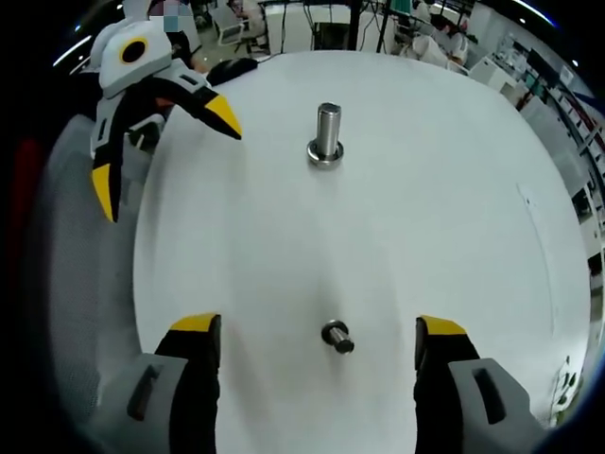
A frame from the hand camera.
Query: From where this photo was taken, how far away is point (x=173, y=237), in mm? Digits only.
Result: 172
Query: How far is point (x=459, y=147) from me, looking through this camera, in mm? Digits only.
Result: 220
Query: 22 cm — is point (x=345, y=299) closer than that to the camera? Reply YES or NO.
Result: YES.
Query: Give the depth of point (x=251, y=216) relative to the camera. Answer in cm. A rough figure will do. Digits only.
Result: 18
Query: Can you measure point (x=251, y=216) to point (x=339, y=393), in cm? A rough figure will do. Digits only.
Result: 17
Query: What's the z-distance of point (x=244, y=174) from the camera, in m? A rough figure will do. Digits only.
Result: 0.20
